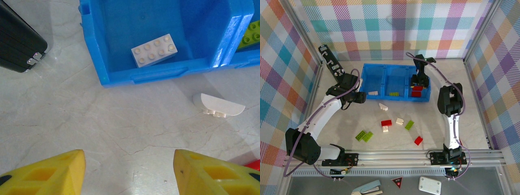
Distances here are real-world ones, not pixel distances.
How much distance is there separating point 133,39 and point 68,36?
11.0cm

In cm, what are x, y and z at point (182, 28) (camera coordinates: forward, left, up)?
(26.1, -9.0, 11.4)

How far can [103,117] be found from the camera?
0.26 m

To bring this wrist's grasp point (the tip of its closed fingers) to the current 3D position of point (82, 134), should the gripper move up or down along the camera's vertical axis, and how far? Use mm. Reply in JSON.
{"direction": "down", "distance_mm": 23}

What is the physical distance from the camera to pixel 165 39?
0.783ft

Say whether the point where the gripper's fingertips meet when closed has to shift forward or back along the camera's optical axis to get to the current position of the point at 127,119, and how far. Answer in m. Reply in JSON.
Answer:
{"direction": "forward", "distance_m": 0.162}

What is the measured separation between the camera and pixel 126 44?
0.856ft

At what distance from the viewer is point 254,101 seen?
252 mm

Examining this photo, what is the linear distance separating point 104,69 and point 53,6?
0.19 m

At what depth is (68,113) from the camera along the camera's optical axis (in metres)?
0.26

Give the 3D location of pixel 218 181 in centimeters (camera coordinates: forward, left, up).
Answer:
(6.0, -3.5, -3.2)

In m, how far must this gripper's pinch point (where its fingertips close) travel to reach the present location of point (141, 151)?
0.17

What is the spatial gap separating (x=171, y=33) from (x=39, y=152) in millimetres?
289

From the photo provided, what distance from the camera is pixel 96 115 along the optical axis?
25.7 centimetres

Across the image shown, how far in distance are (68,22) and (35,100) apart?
0.467 feet

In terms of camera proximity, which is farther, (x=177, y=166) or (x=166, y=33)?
(x=166, y=33)

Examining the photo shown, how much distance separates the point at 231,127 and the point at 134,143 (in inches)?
6.08

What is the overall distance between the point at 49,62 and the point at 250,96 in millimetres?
333

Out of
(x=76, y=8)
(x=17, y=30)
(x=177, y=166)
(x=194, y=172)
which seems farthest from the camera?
(x=76, y=8)

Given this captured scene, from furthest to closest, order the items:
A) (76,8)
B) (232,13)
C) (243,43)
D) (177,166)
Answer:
(76,8), (243,43), (232,13), (177,166)

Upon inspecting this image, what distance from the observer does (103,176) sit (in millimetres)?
248

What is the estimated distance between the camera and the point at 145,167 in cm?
24.7

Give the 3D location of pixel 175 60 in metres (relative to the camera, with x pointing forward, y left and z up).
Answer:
(0.254, -0.077, 0.059)

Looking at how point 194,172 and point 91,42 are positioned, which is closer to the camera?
point 194,172

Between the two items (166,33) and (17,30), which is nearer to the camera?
(17,30)

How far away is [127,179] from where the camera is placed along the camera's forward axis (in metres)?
0.25

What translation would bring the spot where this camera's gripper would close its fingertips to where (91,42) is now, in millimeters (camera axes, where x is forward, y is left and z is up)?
(61, 36, 89)
